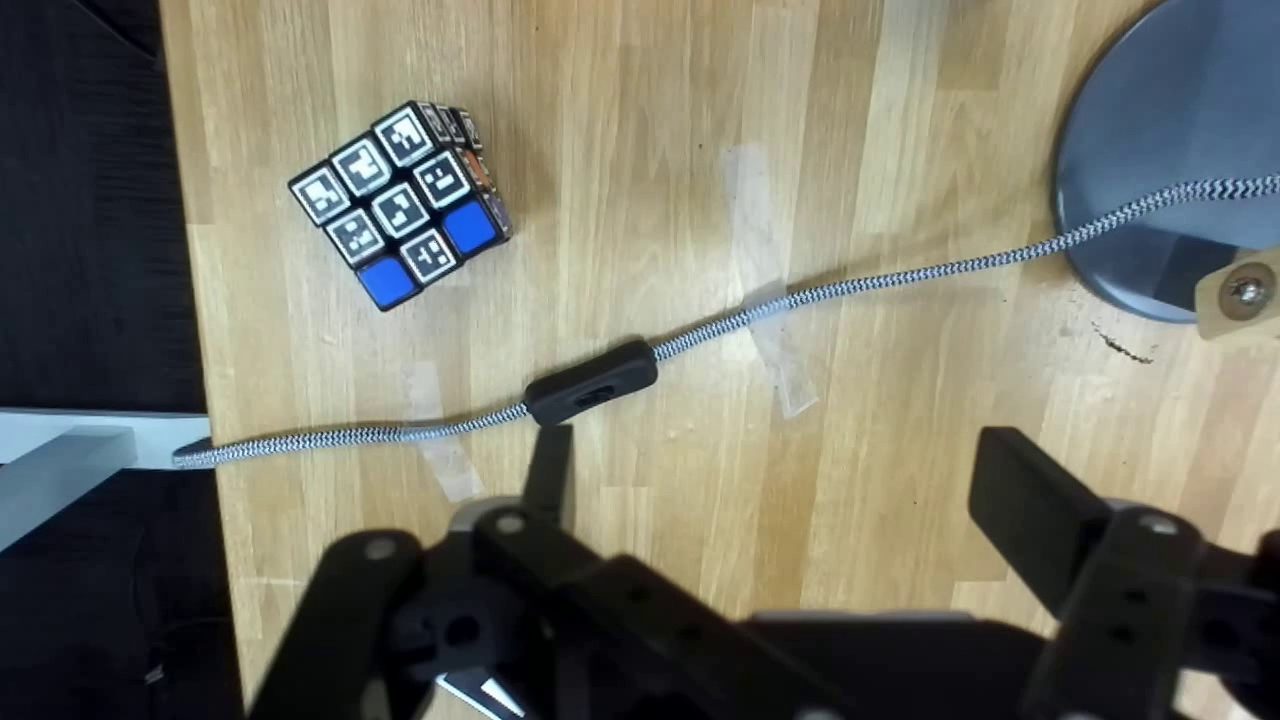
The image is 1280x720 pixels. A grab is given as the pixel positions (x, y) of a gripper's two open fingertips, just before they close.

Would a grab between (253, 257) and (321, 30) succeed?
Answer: No

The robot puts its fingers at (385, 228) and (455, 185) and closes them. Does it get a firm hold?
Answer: No

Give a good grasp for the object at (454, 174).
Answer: [[328, 249], [513, 163]]

